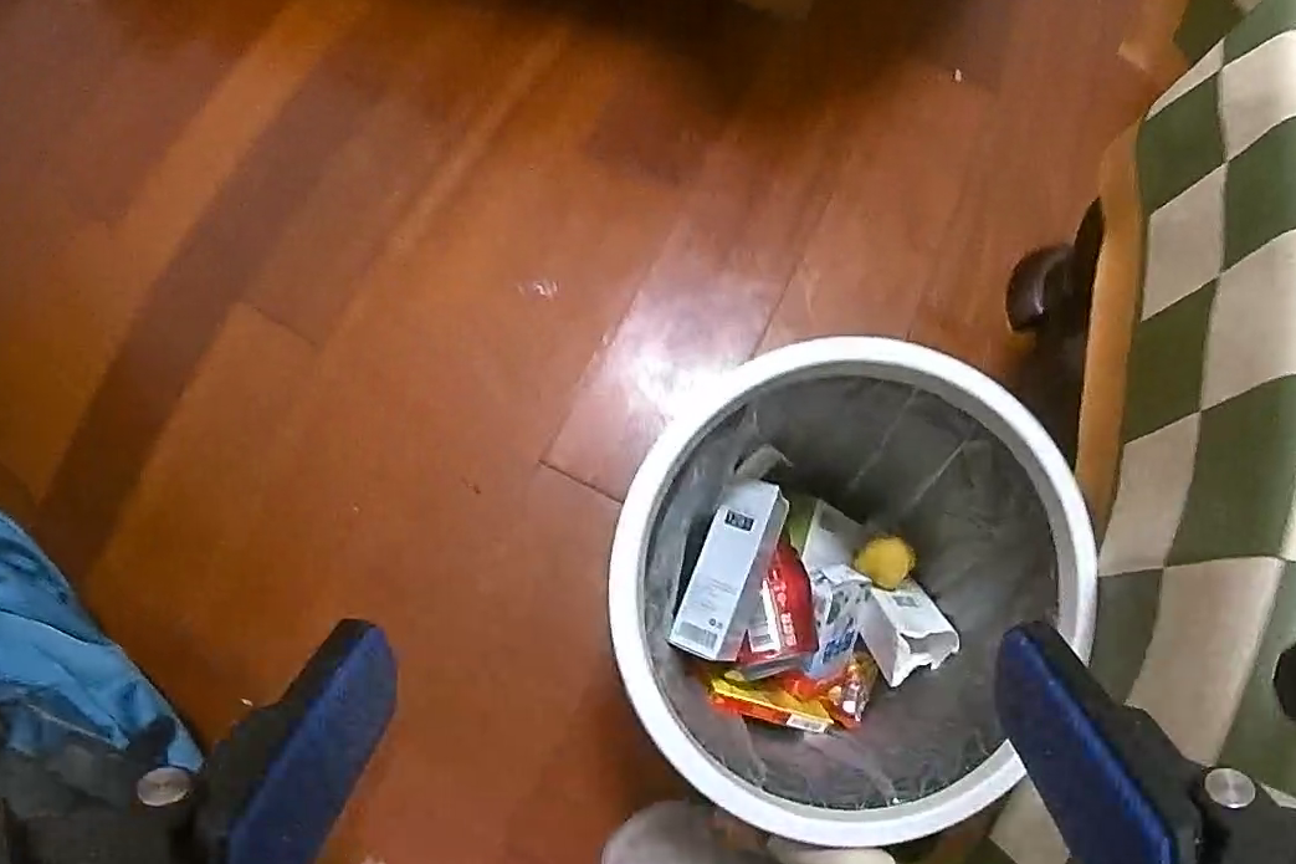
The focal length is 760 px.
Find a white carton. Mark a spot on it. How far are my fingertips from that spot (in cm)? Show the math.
Where the fingertips would meet: at (689, 606), depth ≈ 13.1 cm
White carton: at (722, 588), depth ≈ 43.2 cm
Ahead = object depth − fingertip depth = 43.2 − 13.1 = 30.1 cm
Right of the fingertips ≈ 1.8 cm
Down from the fingertips ≈ 6.9 cm
Straight-line distance = √(ahead² + right² + down²) = √(30.1² + 1.8² + 6.9²) = 30.9 cm
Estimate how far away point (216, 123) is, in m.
0.713
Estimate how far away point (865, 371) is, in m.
0.374
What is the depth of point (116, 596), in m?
0.562
